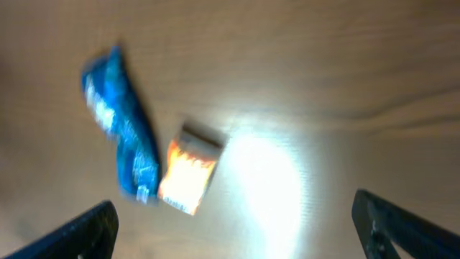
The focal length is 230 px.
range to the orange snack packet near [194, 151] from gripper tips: 16.4 centimetres.
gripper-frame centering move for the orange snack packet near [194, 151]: Left 3.7 centimetres; down 5.7 centimetres.
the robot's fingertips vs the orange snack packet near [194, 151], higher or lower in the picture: Lower.
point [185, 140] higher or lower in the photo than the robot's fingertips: Higher.
